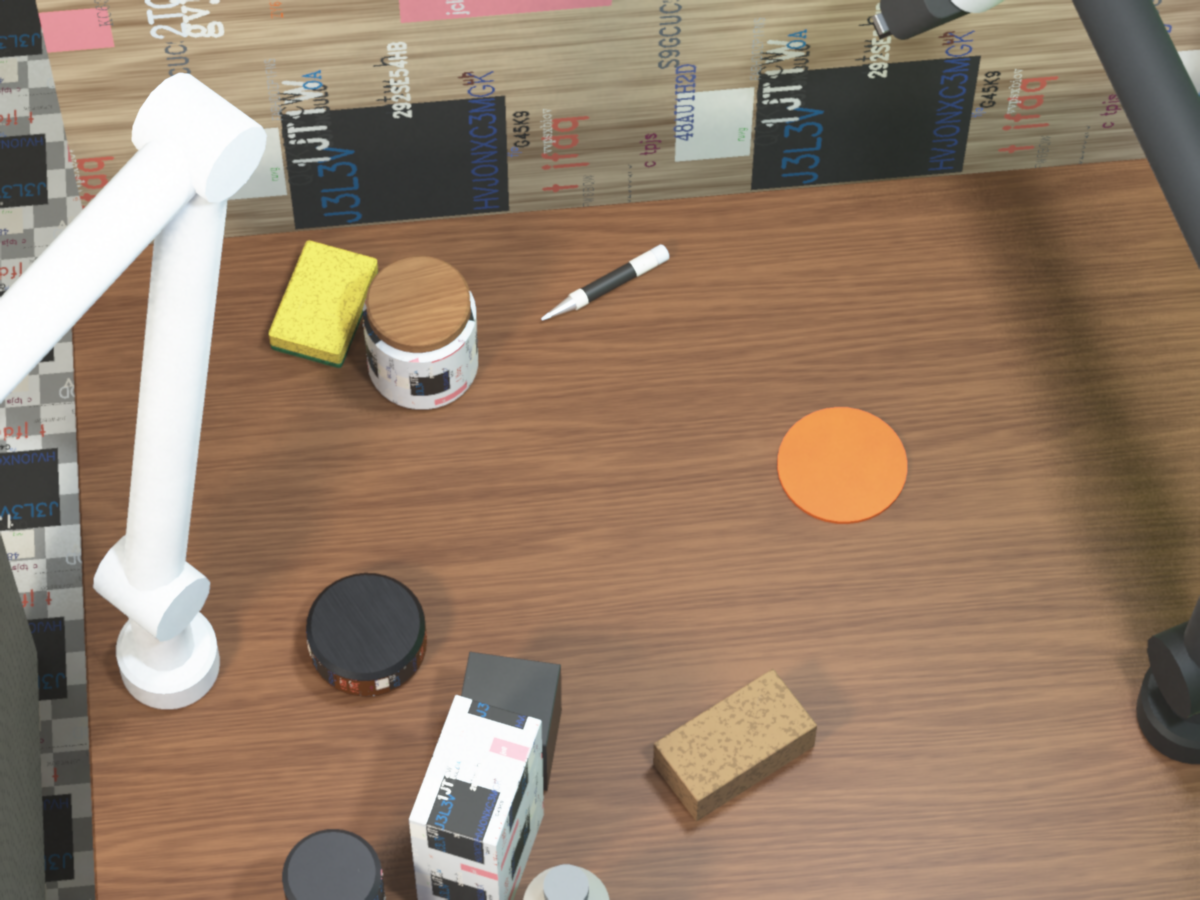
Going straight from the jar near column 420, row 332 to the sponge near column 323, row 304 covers 0.12 m.
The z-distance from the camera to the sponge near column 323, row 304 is 2.79 m.
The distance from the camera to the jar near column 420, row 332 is 2.70 m.
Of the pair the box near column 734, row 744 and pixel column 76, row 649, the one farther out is pixel column 76, row 649.
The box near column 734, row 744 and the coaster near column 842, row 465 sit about 0.26 m from each other.
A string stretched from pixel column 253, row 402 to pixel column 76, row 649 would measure 0.76 m.
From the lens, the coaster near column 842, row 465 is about 2.75 m away.
